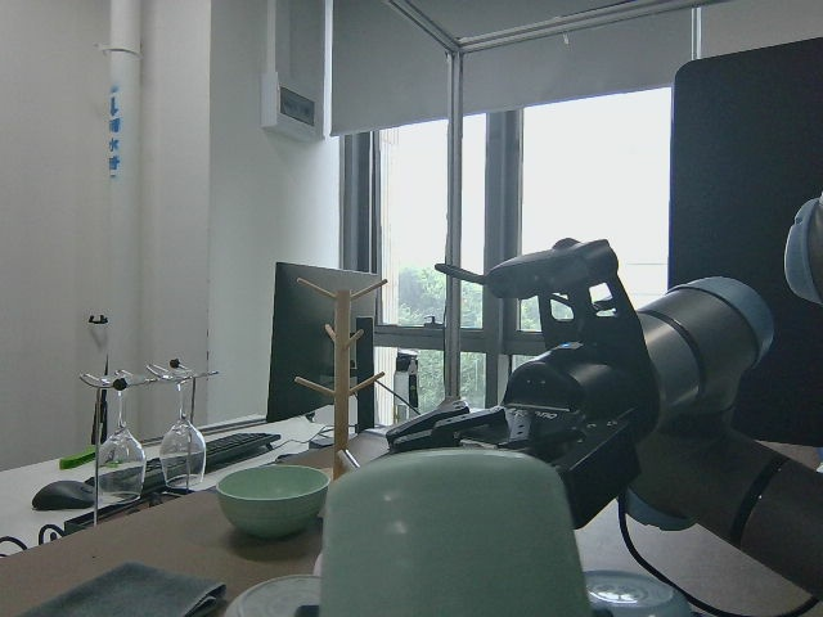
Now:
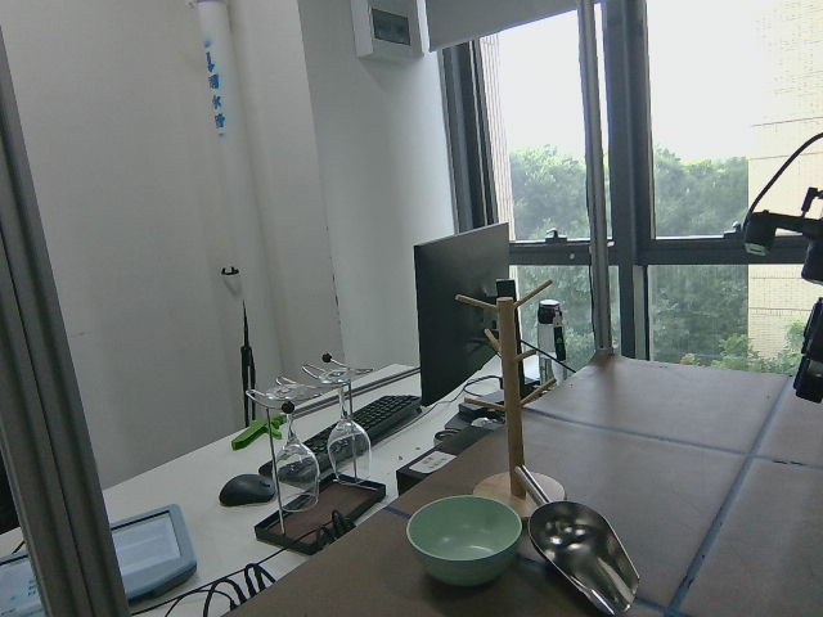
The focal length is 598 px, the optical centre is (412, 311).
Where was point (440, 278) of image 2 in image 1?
[300, 299]
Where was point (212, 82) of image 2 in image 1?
[113, 126]
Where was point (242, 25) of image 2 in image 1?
[152, 80]
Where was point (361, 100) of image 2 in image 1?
[260, 168]
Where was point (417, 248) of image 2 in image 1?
[278, 266]
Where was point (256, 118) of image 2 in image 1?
[152, 168]
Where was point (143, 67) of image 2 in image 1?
[43, 103]
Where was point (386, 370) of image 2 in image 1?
[245, 417]
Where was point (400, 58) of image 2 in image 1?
[303, 137]
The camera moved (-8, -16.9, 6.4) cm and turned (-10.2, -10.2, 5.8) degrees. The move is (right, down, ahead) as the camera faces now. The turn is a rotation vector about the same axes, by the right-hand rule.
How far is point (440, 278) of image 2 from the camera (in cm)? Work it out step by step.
Match in image 1: (300, 299)
Lens distortion: small
Without the rotation = (300, 299) rotated by (10.2, 10.2, -5.8) degrees = (401, 198)
Parallax in y = 198 - 278 = -80 px
Pixels from centre = 198 - 311 = -113 px
Depth = (focal length · move down - pixels from centre · move ahead) / parallax = (598 · (-16.9) - (-113) · 6.4) / (-80) = (-10106.2 - (-723.2)) / (-80) = -9383 / (-80) = 117.3 cm
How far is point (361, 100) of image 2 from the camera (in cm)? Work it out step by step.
Match in image 1: (260, 168)
Lens distortion: small
Without the rotation = (260, 168) rotated by (10.2, 10.2, -5.8) degrees = (345, 67)
Parallax in y = 67 - 100 = -33 px
Pixels from centre = 67 - 311 = -244 px
Depth = (focal length · move down - pixels from centre · move ahead) / parallax = (598 · (-16.9) - (-244) · 6.4) / (-33) = (-10106.2 - (-1561.6)) / (-33) = -8544.6 / (-33) = 258.9 cm
